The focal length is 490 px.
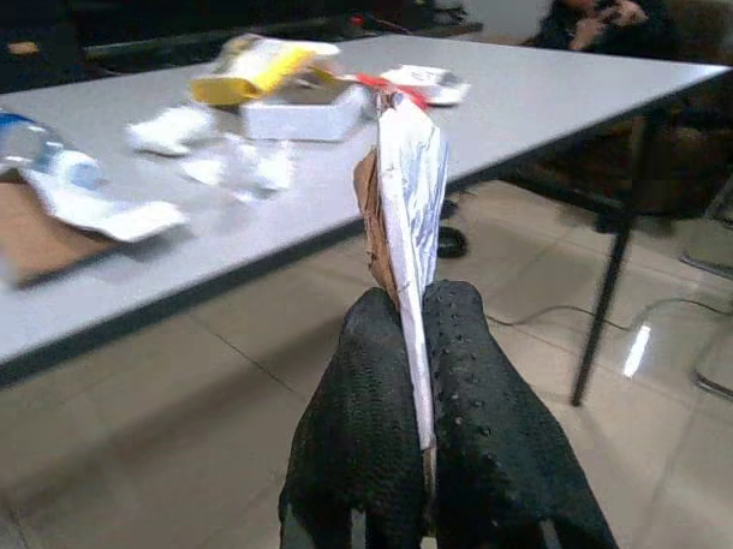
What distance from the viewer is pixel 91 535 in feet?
2.87

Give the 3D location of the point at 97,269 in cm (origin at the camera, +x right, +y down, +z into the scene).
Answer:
(-17.1, -0.3, 30.8)

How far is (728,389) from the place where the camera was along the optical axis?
1081mm

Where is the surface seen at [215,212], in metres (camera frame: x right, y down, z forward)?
(-0.116, -0.048, 0.372)

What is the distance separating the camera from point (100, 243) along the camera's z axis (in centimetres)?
31.8

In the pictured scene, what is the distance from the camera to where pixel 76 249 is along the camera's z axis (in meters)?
0.31

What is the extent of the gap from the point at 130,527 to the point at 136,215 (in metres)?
0.80

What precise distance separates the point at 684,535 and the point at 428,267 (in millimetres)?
1036

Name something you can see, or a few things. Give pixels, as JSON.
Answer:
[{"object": "seated person", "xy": [603, 18]}]

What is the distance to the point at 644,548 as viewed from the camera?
82.7 cm

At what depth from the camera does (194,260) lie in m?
0.32

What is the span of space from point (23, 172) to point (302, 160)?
0.710ft

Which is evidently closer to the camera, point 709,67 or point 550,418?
point 550,418

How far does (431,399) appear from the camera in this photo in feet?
0.22

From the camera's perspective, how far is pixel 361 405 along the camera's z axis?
61mm

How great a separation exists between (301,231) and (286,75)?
0.25 metres

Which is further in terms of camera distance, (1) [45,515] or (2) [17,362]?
(1) [45,515]

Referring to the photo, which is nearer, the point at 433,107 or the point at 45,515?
the point at 433,107
